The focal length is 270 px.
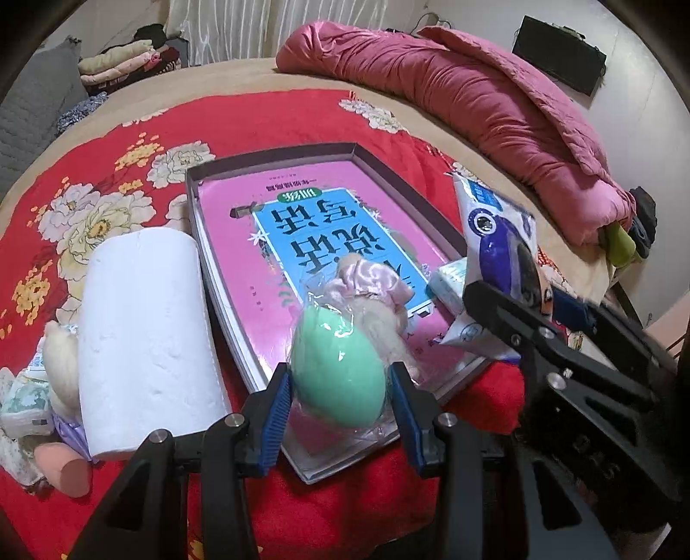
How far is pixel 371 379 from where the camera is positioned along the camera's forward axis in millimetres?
100

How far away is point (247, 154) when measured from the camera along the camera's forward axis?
25.5cm

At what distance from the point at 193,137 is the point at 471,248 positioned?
453 millimetres

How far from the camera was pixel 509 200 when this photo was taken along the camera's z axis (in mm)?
132

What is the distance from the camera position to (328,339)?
0.099 metres

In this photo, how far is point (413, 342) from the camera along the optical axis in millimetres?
197

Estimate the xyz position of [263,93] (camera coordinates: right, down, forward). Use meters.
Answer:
(-0.187, -0.494, 0.464)

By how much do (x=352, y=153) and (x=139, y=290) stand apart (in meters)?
0.316

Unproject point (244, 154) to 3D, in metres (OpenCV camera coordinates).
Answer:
(-0.112, -0.167, 0.254)

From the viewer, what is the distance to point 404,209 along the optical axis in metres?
0.290

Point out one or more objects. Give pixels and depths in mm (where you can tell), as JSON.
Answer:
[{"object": "green sponge", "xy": [339, 371], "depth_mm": 96}, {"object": "tray", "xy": [436, 224], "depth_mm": 262}, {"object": "bed", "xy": [268, 78]}, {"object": "shallow box", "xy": [276, 162], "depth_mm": 281}]

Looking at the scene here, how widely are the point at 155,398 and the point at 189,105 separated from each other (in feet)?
2.037

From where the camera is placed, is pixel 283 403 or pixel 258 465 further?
pixel 283 403

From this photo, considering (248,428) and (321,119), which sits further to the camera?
(321,119)

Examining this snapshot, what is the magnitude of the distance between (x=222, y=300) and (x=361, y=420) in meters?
0.140

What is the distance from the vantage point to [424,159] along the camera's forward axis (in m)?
0.379

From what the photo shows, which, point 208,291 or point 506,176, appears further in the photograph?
point 506,176

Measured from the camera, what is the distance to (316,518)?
0.119 m
